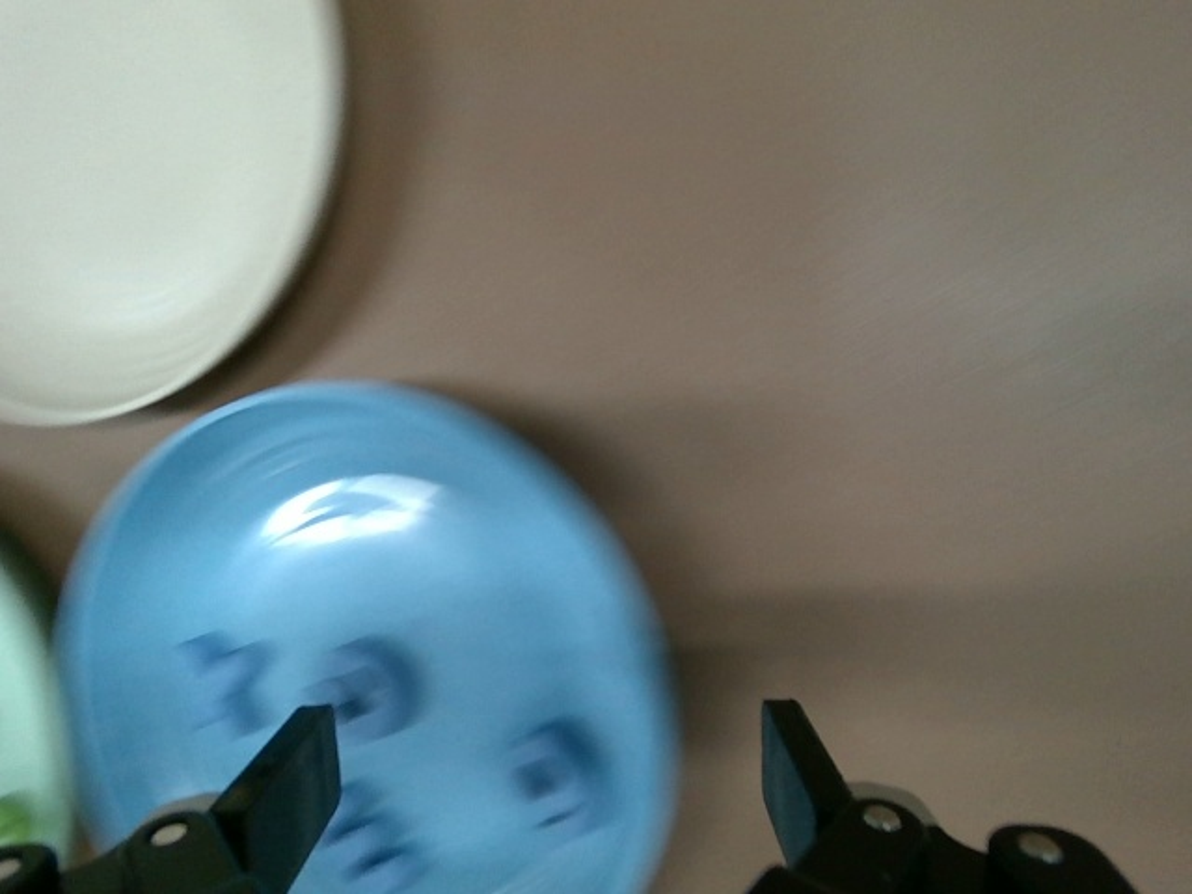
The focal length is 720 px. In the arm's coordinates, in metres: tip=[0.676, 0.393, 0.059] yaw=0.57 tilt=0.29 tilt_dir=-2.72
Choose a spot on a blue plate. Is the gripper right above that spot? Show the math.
Blue plate: pixel (358, 548)
Going straight down, the gripper lands at: (612, 636)
Offset right in the image ≈ -0.085 m
Offset up in the image ≈ 0.023 m
Image right, in the arm's axes = (cos(yaw), sin(yaw)) = (cos(0.57), sin(0.57)) = (0.842, 0.540)
Image up, in the arm's axes = (-sin(yaw), cos(yaw)) = (-0.540, 0.842)
Move = offset right × image right + offset up × image up = -0.085 × (0.842, 0.540) + 0.023 × (-0.540, 0.842) = (-0.084, -0.027) m
Goal = tip + move = (0.676, 0.393) + (-0.084, -0.027) = (0.592, 0.366) m
Length of the move = √((-0.084)² + (-0.027)²) = 0.088 m
Lined up (within 0.02 m)? 0.088 ≥ 0.02, so no
